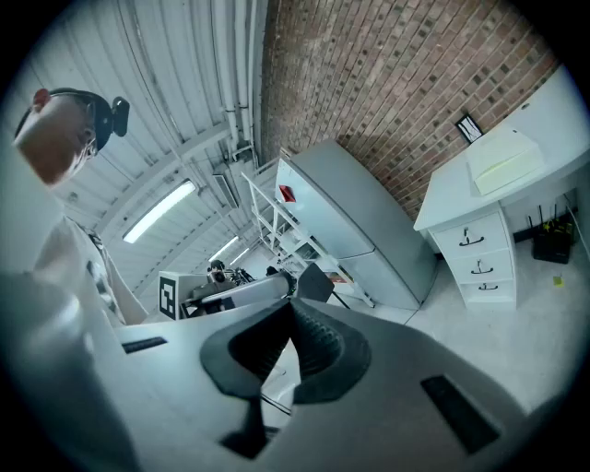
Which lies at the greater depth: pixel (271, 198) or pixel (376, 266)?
Pixel (271, 198).
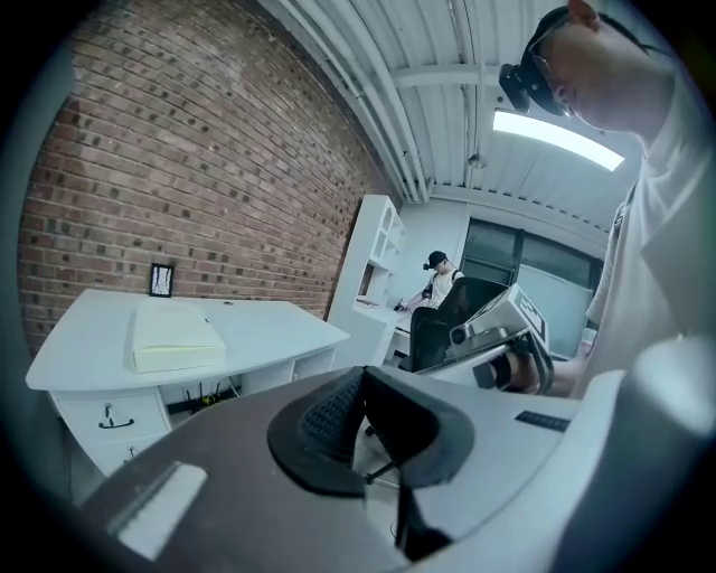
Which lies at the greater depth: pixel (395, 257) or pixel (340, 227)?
Pixel (395, 257).
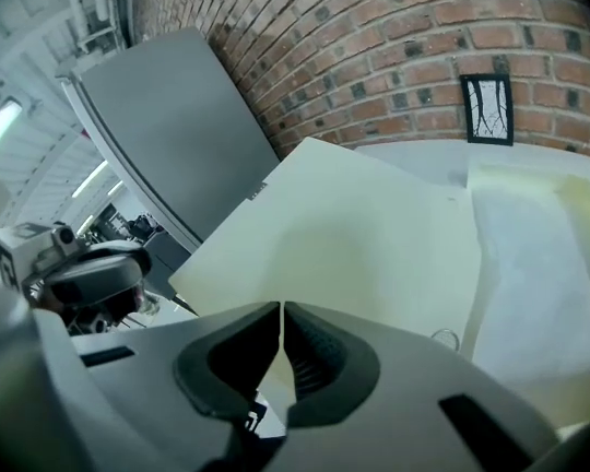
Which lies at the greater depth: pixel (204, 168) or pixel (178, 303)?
Pixel (178, 303).
